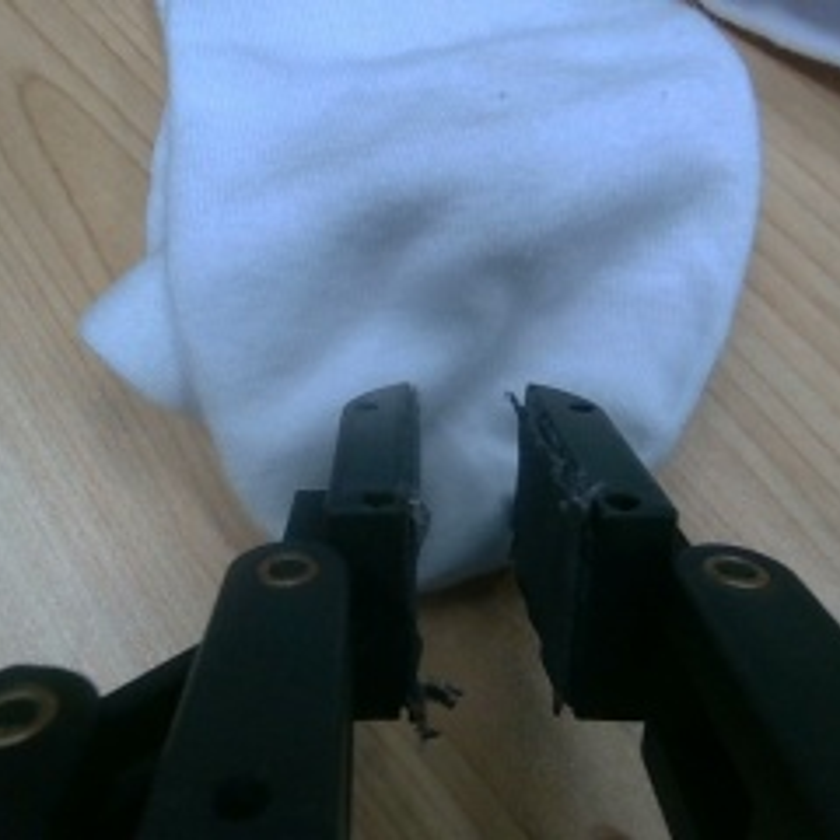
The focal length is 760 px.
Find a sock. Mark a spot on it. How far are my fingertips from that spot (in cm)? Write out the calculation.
Where the fingertips would meet: pixel (450, 478), depth ≈ 11.2 cm
Sock: pixel (449, 211), depth ≈ 9.8 cm
Ahead = object depth - fingertip depth = 9.8 - 11.2 = -1.4 cm
Right of the fingertips ≈ -0.1 cm
Down from the fingertips ≈ -3.5 cm
Distance = √(ahead² + right² + down²) = √((-1.4)² + (-0.1)² + (-3.5)²) = 3.8 cm
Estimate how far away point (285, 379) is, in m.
0.097
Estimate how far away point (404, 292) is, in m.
0.099
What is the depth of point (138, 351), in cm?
9.8
